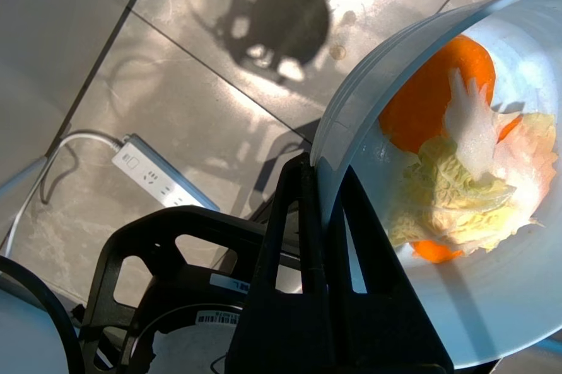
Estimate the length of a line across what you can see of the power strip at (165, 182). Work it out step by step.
Actual size ≈ 6.4 cm
Opposite edges: (154, 197), (176, 170)
Apparent size = sqrt((176 - 154)^2 + (197 - 170)^2) = 35 px
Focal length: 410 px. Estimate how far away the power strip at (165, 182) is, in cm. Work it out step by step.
Distance = focal length * actual size / apparent size = 410 * 6.4 / 35 = 75.0 cm
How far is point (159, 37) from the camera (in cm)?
63.9
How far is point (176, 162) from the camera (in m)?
0.738
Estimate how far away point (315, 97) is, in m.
0.674
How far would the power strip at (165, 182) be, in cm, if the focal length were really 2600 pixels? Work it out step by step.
Distance = focal length * actual size / apparent size = 2600 * 6.4 / 35 = 475.4 cm
